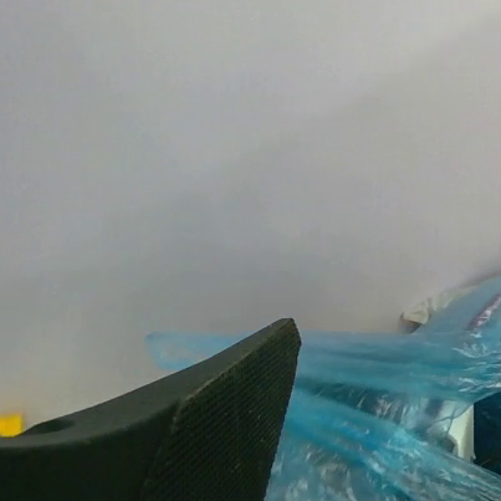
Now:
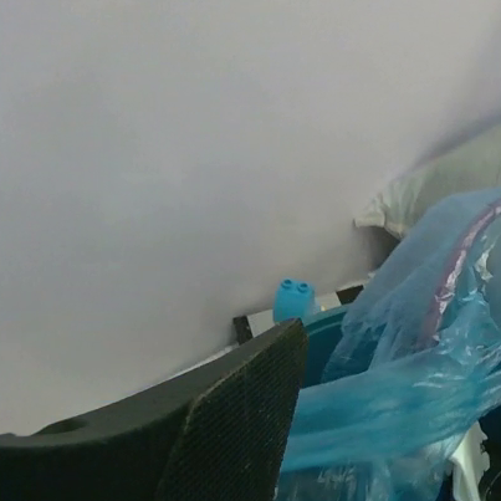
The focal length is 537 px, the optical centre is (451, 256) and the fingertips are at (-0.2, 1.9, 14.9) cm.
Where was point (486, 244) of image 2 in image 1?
out of view
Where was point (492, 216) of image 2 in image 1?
out of view
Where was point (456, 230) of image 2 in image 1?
[498, 293]
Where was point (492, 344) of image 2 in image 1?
out of view
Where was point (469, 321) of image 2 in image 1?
[494, 333]
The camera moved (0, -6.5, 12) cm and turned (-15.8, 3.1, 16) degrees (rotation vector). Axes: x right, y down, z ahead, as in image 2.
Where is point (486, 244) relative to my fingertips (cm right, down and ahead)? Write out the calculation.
Match in image 1: out of view, so can't triangulate
Depth ~ 21.6 cm
Right of the camera = (x - centre x) * depth / focal length = (486 - 451) * 21.6 / 537 = 1.4 cm
Down from the camera = (y - centre y) * depth / focal length = (244 - 256) * 21.6 / 537 = -0.5 cm
From the fingertips = (right, down, depth) - fingertips = (1.4, -0.5, 21.6) - (-0.2, 1.9, 14.9) = (1.6, -2.4, 6.7) cm
Would the fingertips close on that exact spot? no
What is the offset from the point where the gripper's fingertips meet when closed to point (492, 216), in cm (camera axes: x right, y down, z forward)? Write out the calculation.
Match in image 1: out of view, so can't triangulate
Depth ~ 22.1 cm
Right of the camera = (x - centre x) * depth / focal length = (492 - 451) * 22.1 / 537 = 1.7 cm
Down from the camera = (y - centre y) * depth / focal length = (216 - 256) * 22.1 / 537 = -1.6 cm
From the fingertips = (right, down, depth) - fingertips = (1.7, -1.6, 22.1) - (-0.2, 1.9, 14.9) = (1.9, -3.5, 7.2) cm
Would the fingertips close on that exact spot? no
